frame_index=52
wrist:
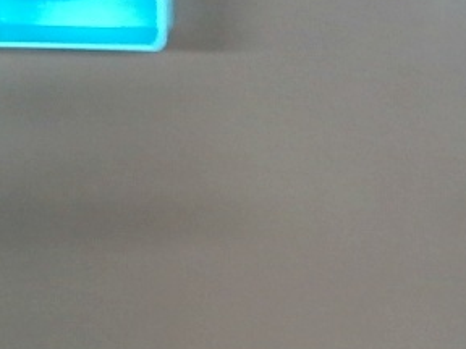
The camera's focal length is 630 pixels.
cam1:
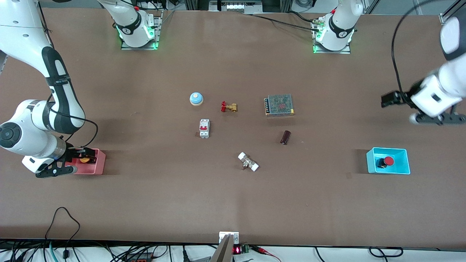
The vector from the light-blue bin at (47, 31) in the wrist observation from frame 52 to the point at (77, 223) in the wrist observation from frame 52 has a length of 156 millimeters.
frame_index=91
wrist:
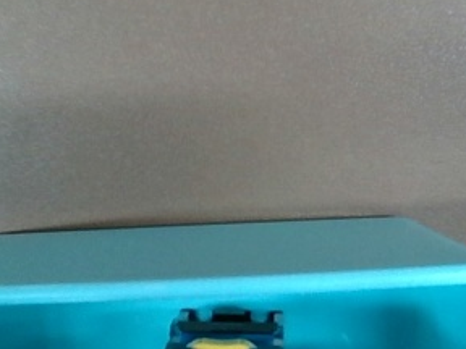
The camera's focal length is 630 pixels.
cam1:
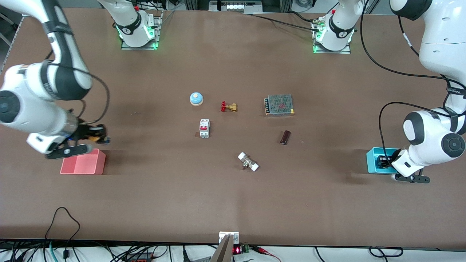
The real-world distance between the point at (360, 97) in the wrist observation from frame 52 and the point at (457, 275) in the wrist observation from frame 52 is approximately 170 millimeters.
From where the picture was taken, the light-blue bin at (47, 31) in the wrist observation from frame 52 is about 454 millimeters away.
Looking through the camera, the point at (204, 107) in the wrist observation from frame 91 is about 176 millimeters away.
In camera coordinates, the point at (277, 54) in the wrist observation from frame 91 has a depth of 172 millimeters.
